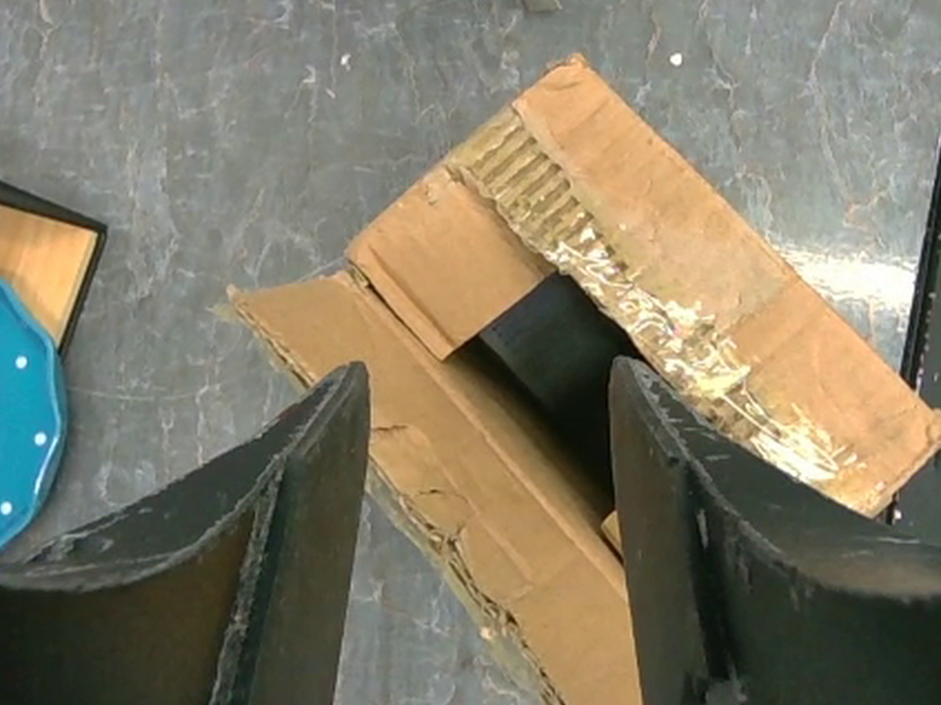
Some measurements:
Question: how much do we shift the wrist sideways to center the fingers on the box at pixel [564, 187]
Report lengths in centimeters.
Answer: 2.3 cm to the right, more or less.

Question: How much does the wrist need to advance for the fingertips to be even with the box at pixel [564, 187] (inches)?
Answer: Approximately 4.5 in.

